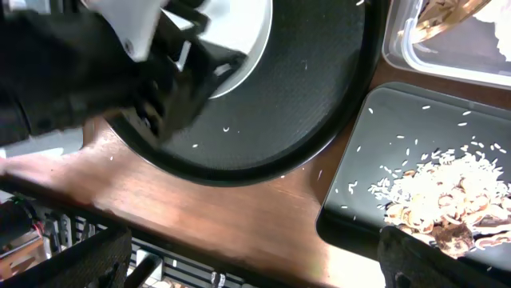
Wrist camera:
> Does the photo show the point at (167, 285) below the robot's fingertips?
Yes.
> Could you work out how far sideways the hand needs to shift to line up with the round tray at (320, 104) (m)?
Something like 0.074 m to the right.
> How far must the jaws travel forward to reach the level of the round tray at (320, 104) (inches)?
8.2 in.
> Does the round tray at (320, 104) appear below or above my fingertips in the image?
The round tray at (320, 104) appears above the fingertips in the image.
